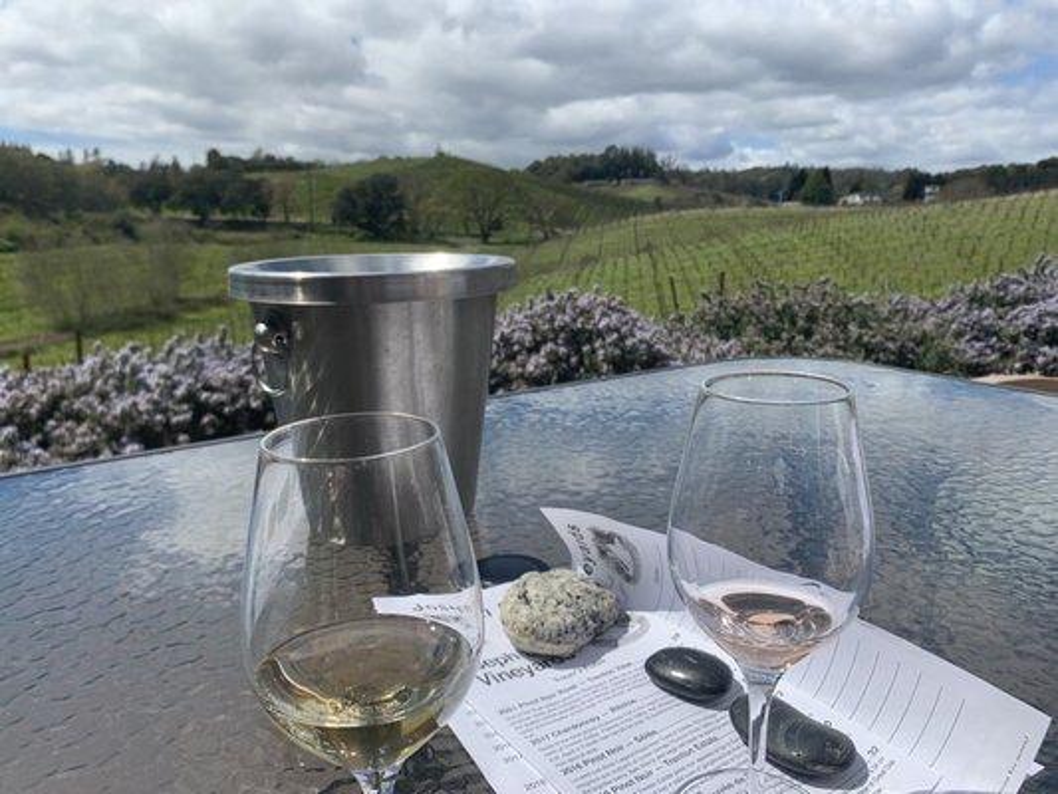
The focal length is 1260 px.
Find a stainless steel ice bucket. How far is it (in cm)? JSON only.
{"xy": [380, 338], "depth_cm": 85.8}
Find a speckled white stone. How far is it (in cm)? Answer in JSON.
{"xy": [556, 612], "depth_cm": 78.5}
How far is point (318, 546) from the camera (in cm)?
65.9
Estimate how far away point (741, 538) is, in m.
0.693
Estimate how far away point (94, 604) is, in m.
0.843
